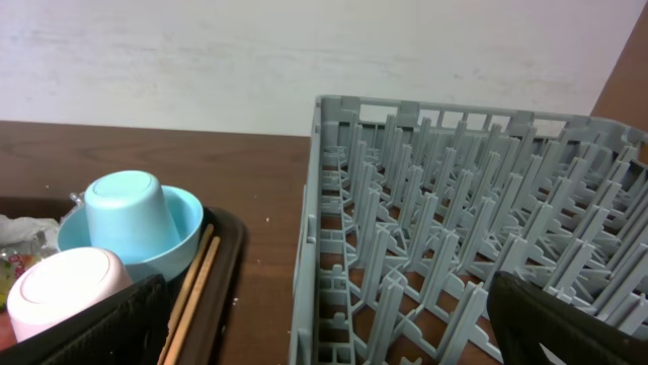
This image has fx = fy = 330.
**Question:** checking depth order, the spot at pixel (361, 256) or the spot at pixel (35, 158) nearer the camera?
**Answer:** the spot at pixel (361, 256)

**Question:** Can you measure the spot at pixel (76, 337) to the spot at pixel (288, 267)?
**Answer:** 0.28 m

**Question:** Say whether the spot at pixel (71, 133) is located less than 1 m from the camera that shot this.
**Answer:** yes

**Question:** Range to the spot at pixel (76, 337)?
**Answer:** 0.06 m

**Question:** How much is the distance from the spot at pixel (35, 158) to the spot at pixel (361, 256)?
**Answer:** 0.49 m

**Question:** Depth of the spot at pixel (15, 193) from the viewer?
**Answer:** 0.40 m

**Question:** Depth comparison between the spot at pixel (107, 70) and the spot at pixel (288, 267): which is farther?
**Answer:** the spot at pixel (107, 70)

